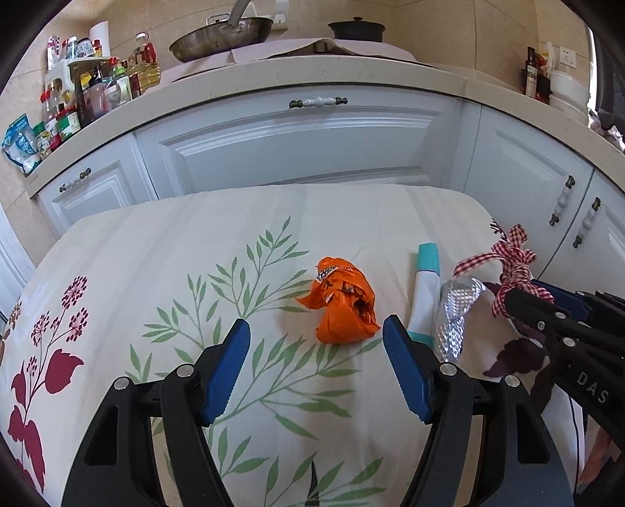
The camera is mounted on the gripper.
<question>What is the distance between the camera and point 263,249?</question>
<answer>0.206 m</answer>
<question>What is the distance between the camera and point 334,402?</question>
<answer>0.114 m</answer>
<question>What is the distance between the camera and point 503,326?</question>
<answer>0.133 m</answer>
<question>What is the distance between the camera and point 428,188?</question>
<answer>0.277 m</answer>
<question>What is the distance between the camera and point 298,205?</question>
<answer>0.254 m</answer>
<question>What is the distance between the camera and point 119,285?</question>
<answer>0.181 m</answer>
